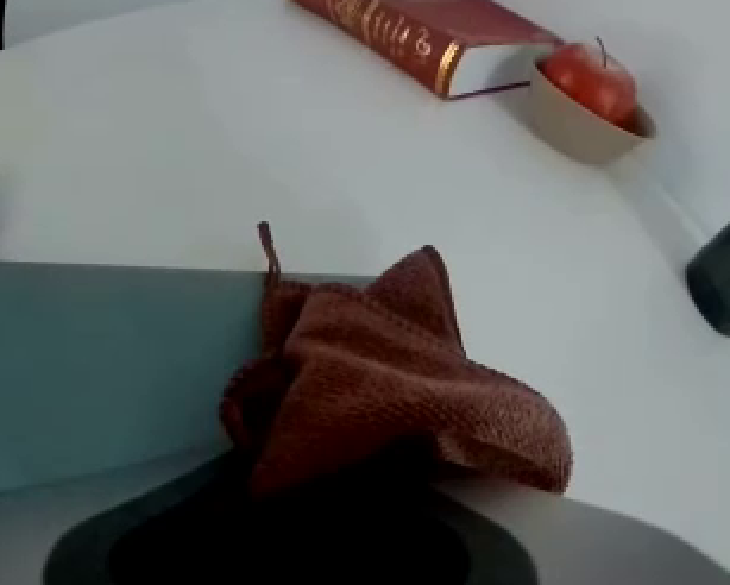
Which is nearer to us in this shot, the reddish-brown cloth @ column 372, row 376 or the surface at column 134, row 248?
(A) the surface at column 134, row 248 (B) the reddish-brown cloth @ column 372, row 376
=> B
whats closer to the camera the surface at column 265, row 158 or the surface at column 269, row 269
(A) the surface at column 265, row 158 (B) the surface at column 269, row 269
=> B
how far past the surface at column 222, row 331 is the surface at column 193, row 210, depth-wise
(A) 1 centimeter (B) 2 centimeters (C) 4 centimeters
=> C
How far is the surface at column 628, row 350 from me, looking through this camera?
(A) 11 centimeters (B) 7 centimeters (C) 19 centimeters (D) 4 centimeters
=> C
